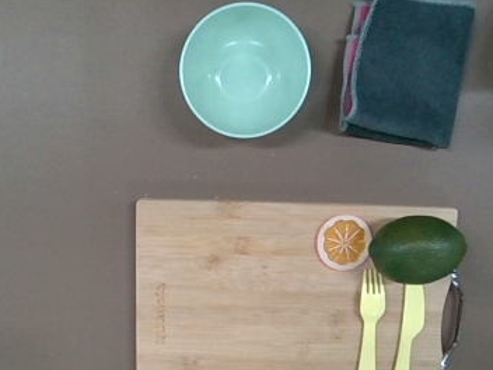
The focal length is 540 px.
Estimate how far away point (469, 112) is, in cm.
54.6
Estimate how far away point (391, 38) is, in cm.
51.8
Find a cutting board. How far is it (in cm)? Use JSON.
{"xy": [293, 310], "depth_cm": 57.3}
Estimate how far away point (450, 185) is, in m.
0.559
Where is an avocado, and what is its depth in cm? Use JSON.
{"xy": [419, 250], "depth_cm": 49.8}
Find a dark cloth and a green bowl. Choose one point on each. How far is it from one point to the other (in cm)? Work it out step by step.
Dark cloth: at (408, 66), depth ~ 52.1 cm
Green bowl: at (244, 69), depth ~ 53.4 cm
Difference across the image ~ 15.7 cm
Depth difference = 53.4 - 52.1 = 1.3 cm
Distance = sqrt(difference across the image**2 + depth difference**2) = sqrt(15.7**2 + 1.3**2) = 15.8 cm
